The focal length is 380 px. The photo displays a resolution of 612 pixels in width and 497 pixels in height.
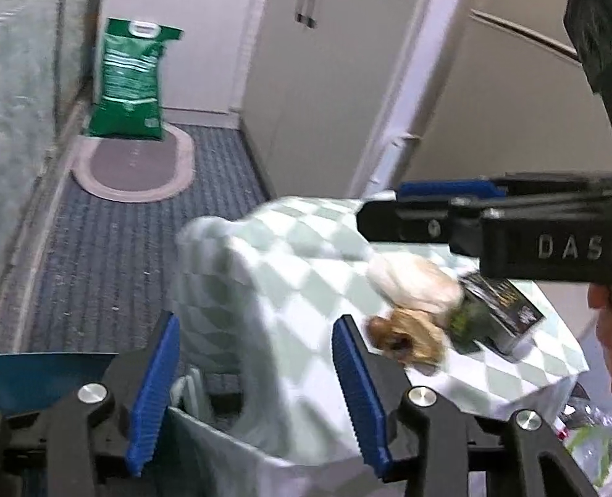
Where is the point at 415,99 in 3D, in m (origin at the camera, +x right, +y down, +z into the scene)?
(0.194, -0.251, 0.600)

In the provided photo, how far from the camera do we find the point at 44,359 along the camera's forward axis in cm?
29.1

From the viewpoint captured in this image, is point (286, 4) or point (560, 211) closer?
point (560, 211)

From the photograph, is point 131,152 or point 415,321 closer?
point 415,321

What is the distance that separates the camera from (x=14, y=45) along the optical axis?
40.4cm

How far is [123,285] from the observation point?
2.405 feet

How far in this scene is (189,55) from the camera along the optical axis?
1.20 m

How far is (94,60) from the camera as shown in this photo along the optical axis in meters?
1.21

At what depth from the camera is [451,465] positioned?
0.06m

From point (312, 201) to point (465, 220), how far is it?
0.851 ft

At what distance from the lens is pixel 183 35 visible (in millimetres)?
1137

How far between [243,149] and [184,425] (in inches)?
47.18

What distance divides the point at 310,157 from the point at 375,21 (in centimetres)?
35.3

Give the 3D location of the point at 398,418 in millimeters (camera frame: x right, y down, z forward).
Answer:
(22, 39, 79)

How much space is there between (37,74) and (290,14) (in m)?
0.72

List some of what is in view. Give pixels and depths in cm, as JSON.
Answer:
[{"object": "dark printed packet", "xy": [500, 305], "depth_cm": 26.1}, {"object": "green sack", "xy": [130, 79], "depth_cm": 107.9}, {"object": "brown crumpled scrap", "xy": [407, 338], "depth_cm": 22.8}, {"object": "green-and-white checked cloth", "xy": [296, 285], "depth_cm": 24.5}, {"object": "pale crumpled wrapper", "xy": [414, 280], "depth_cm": 26.6}, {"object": "oval mat", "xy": [136, 169], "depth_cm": 105.1}]

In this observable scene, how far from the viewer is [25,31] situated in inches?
17.10

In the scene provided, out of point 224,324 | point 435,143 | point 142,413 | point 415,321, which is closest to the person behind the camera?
point 142,413
